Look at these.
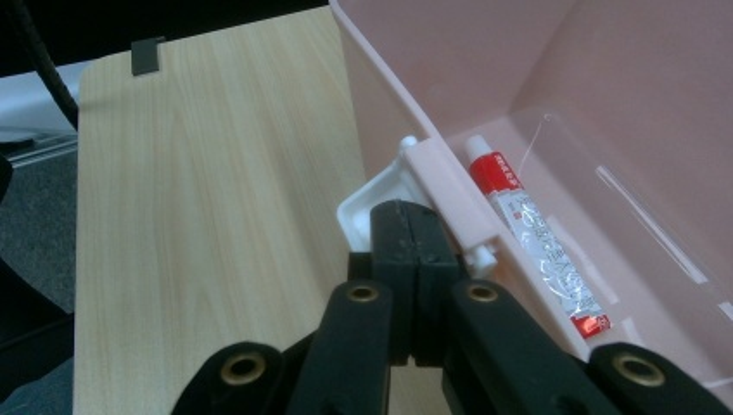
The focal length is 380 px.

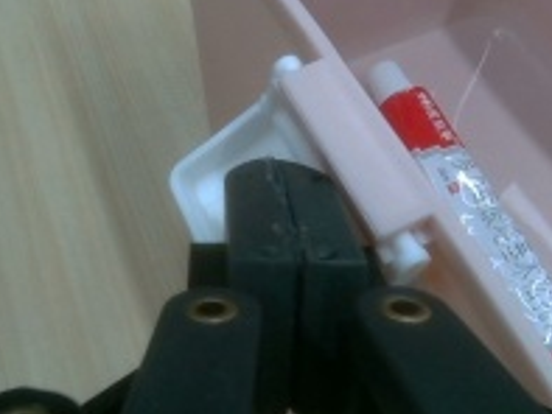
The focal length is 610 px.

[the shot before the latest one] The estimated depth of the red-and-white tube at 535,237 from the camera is 7.9 inches.
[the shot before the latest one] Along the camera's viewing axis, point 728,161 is 7.1 inches out.
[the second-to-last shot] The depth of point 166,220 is 9.1 inches.
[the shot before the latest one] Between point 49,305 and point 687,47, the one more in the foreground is point 687,47.
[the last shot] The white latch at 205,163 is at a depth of 4.0 inches.
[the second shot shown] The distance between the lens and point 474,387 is 2.4 inches.
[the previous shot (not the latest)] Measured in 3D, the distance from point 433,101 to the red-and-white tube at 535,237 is 4.0 inches.
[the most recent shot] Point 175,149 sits 9.4 inches from the camera.
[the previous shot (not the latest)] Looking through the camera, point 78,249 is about 8.7 inches away.
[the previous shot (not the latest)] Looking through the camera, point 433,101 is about 9.2 inches away.
